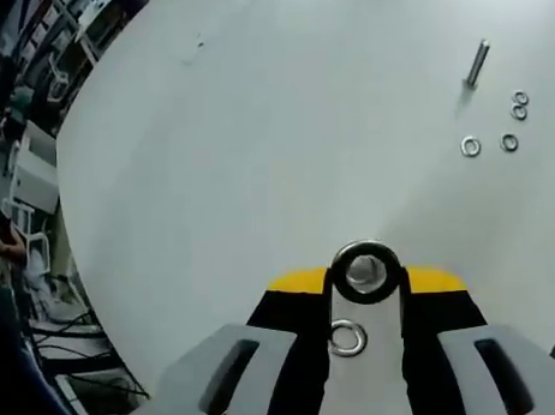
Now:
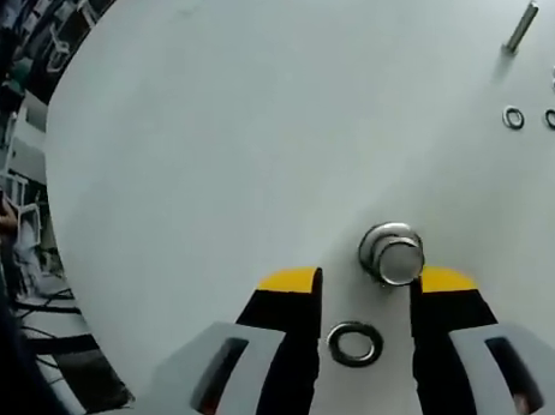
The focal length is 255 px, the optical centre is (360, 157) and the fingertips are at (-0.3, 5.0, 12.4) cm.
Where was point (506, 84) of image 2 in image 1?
[465, 117]
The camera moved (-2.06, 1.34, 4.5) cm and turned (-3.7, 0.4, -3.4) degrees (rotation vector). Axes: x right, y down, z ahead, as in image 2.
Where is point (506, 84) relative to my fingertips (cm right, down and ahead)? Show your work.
Same point in image 1: (465, 117)
Lens distortion: too large to triangulate
Depth by eye ≈ 18.5 cm
Right of the camera ≈ 12.4 cm
Down from the camera ≈ -6.2 cm
Offset = (right, down, depth) − fingertips = (12.4, -6.2, 18.5) − (-0.3, 5.0, 12.4) = (12.7, -11.2, 6.1) cm
Would the fingertips close on that exact spot? no
